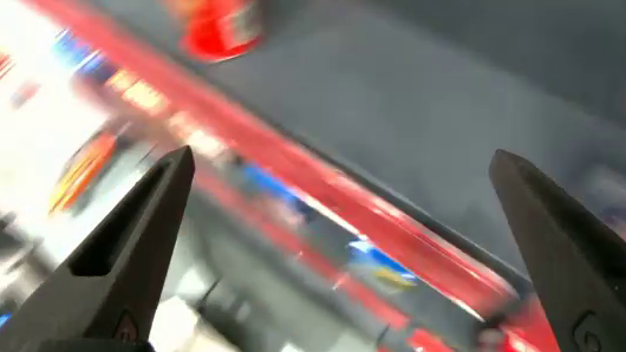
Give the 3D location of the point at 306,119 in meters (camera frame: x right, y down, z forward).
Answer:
(-0.004, -0.041, 0.281)

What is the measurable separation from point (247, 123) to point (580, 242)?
0.776 feet

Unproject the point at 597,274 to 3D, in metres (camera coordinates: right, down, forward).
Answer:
(0.058, 0.020, 0.078)

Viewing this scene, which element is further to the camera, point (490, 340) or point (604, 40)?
point (490, 340)

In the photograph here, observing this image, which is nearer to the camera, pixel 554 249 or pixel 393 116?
pixel 554 249

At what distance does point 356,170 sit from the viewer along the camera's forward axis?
10.44 inches

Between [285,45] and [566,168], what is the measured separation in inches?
8.72

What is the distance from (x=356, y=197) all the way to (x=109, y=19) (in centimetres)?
25.8

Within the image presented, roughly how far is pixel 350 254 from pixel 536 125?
372 mm

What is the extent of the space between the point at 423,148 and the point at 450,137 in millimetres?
21

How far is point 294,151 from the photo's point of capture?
27.7 centimetres

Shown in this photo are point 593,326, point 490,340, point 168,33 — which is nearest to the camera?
point 593,326

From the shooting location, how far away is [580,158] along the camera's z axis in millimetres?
258

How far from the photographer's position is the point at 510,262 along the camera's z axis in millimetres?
238

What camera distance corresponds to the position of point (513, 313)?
0.246m

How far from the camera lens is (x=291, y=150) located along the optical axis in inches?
10.91

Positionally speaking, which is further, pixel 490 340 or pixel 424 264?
pixel 490 340

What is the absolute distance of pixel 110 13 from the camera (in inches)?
12.94

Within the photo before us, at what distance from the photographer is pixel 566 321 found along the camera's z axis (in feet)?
0.286

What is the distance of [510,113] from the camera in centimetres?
27.3

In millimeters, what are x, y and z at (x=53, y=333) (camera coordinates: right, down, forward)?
(-45, 28, 68)

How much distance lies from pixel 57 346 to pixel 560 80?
32.6 cm

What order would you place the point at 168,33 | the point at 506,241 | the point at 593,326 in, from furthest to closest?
1. the point at 168,33
2. the point at 506,241
3. the point at 593,326
